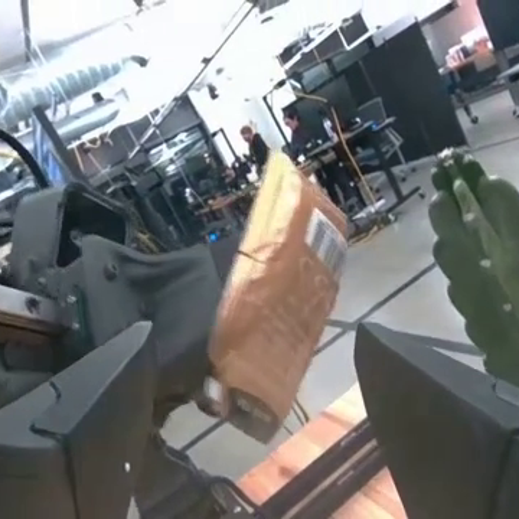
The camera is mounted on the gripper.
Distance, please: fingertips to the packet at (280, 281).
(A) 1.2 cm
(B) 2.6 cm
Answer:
(B)
